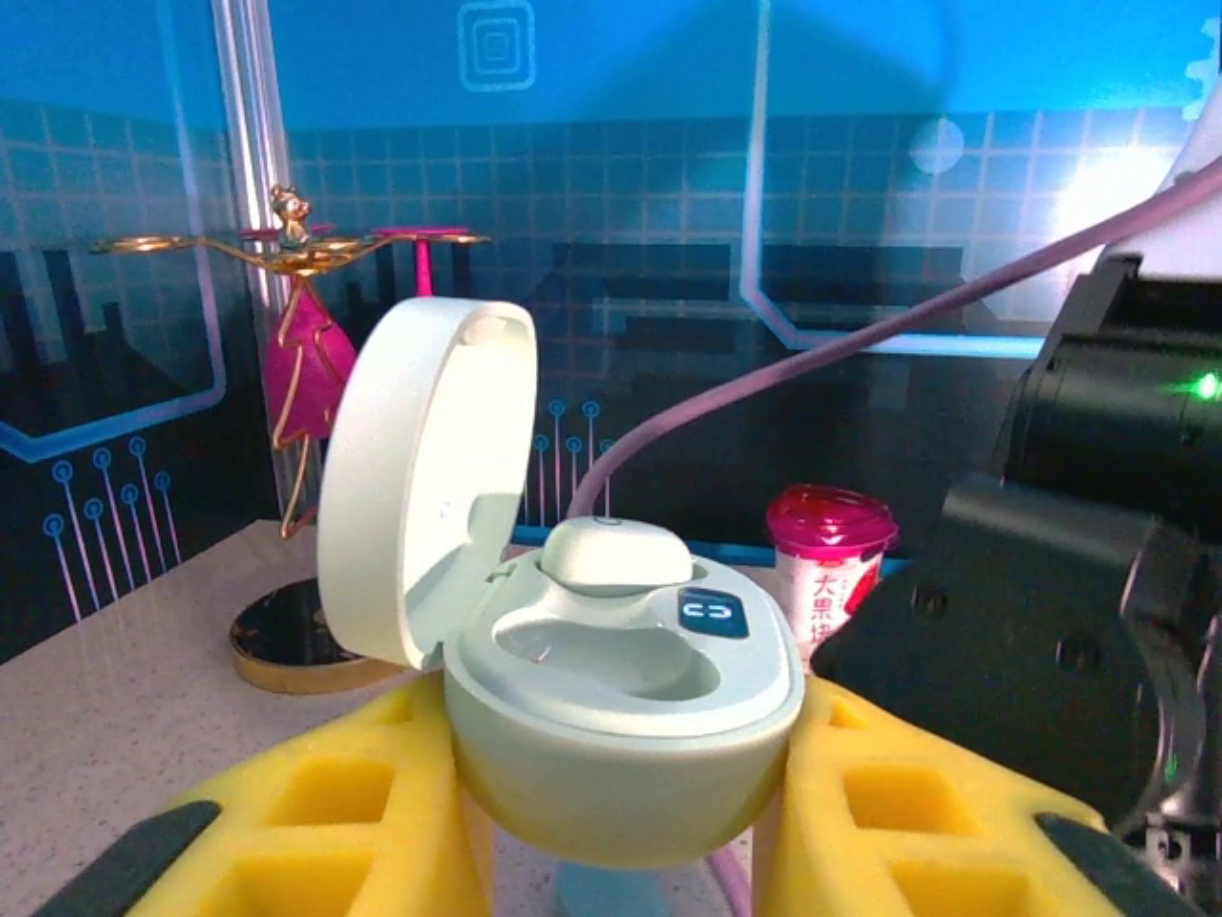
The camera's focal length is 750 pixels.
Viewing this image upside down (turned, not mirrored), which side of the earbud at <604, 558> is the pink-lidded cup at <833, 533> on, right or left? Left
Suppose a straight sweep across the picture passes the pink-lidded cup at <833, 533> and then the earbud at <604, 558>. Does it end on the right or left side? Left
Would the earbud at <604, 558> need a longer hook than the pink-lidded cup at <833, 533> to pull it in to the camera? No
